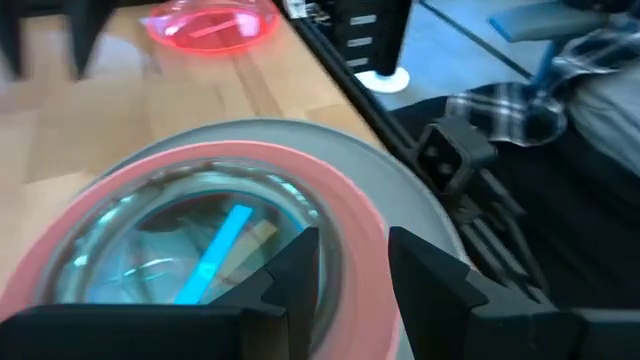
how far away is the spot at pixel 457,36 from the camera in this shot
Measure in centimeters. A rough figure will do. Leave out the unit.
213
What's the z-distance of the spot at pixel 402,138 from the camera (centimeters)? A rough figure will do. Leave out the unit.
30
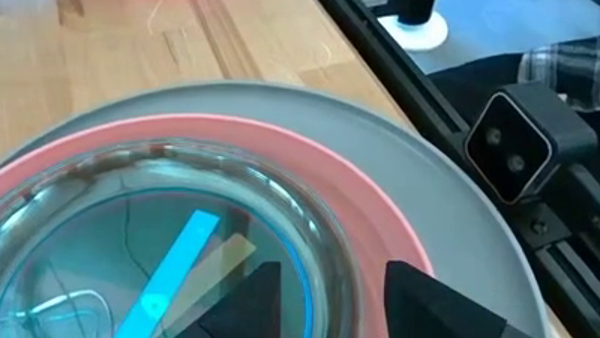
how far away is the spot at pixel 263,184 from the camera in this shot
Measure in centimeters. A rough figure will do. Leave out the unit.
21
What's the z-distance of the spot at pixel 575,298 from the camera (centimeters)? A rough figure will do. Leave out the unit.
22
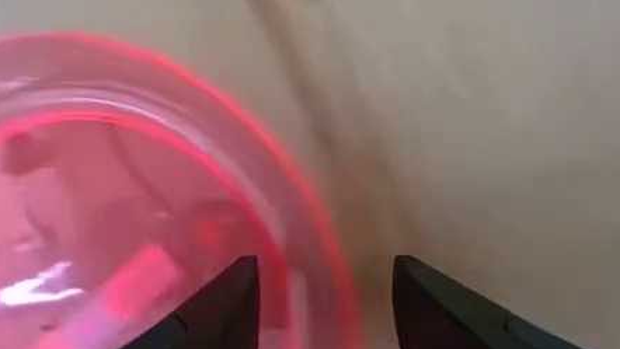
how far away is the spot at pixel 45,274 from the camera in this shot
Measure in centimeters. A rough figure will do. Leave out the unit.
12
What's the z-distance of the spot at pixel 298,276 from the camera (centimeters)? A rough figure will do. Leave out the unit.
12
